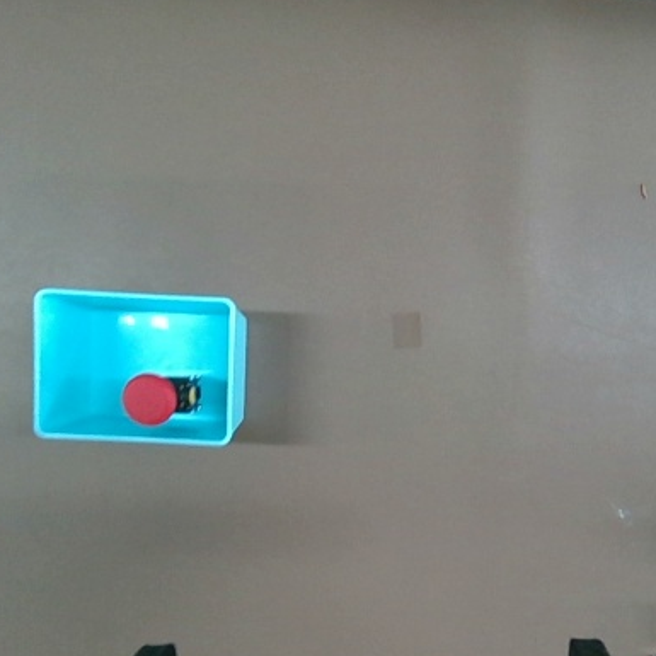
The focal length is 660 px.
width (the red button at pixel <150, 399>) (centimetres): 3.7
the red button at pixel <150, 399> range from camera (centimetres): 47.2
